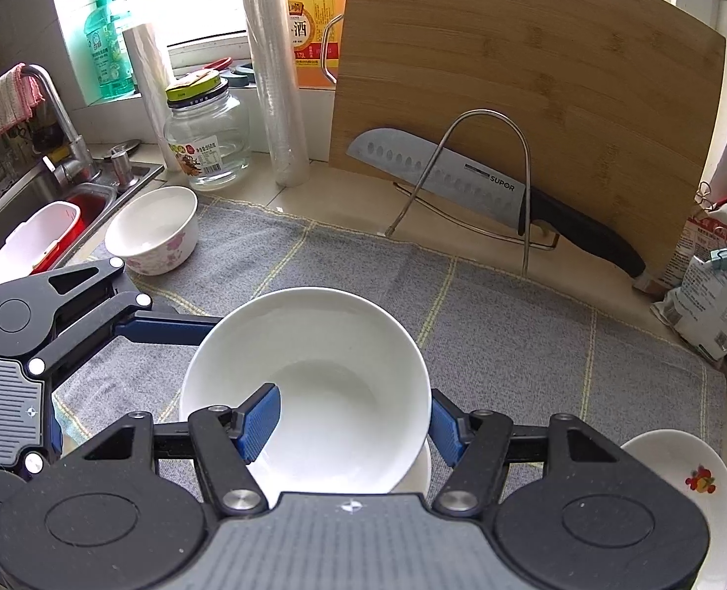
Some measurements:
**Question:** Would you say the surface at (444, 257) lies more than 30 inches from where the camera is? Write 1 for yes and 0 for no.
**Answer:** 0

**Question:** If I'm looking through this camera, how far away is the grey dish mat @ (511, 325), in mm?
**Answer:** That's 300 millimeters.

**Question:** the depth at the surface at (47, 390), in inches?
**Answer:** It's 3.7 inches away.

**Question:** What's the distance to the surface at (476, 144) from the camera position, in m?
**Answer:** Approximately 0.290 meters.

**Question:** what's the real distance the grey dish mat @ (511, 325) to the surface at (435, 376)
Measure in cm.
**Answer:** 8.6 centimeters

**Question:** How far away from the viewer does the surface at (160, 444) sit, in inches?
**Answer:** 3.1 inches from the camera.

